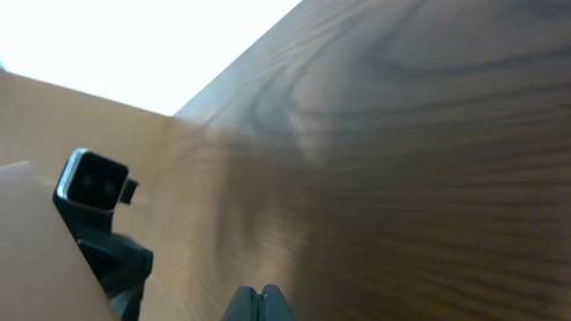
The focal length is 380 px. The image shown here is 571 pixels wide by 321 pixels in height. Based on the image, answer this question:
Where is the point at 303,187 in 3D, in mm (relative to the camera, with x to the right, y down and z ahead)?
(13, 20, 285)

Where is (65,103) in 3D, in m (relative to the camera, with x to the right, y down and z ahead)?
(-0.452, -0.119, 0.749)

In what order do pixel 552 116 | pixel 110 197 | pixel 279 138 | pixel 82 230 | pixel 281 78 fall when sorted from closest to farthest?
1. pixel 552 116
2. pixel 82 230
3. pixel 110 197
4. pixel 279 138
5. pixel 281 78

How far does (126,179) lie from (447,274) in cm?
24.5

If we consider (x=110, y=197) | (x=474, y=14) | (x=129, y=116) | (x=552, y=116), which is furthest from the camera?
(x=129, y=116)

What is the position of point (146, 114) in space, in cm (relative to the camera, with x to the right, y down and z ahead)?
(-30.6, -10.0, 81.6)

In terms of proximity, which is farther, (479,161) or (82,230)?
(82,230)

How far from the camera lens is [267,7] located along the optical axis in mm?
423

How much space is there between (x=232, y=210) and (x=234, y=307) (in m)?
0.320

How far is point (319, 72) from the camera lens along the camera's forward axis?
0.303 m

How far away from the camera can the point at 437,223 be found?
0.577 ft

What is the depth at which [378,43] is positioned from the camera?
0.244m

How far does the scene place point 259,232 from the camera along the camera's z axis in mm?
331

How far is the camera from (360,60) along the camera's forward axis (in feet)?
0.845

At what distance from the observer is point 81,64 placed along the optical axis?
64.3cm

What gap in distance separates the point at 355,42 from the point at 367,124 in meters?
0.067

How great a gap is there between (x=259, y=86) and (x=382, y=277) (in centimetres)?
26.6

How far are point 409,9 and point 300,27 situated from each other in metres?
0.140

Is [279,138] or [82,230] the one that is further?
[279,138]

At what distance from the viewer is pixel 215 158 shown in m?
0.491

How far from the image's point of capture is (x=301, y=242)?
0.269 m

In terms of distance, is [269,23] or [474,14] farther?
[269,23]
